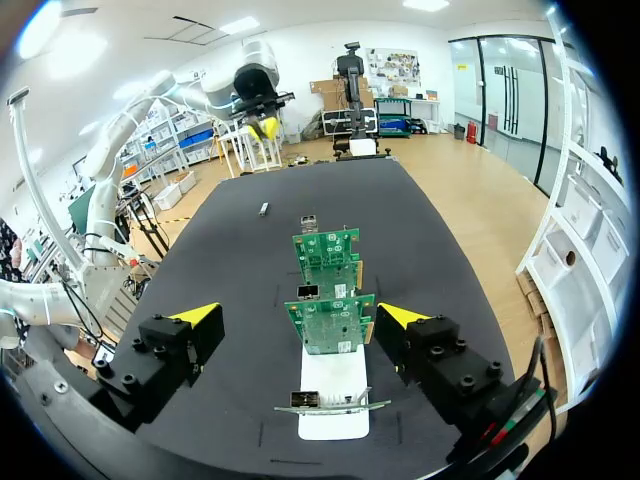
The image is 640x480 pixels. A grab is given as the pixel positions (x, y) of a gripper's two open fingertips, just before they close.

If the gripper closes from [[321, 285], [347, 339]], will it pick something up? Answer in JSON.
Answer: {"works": true}

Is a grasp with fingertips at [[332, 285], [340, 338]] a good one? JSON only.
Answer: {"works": true}

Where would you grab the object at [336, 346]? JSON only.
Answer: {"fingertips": [[278, 314], [386, 311]]}

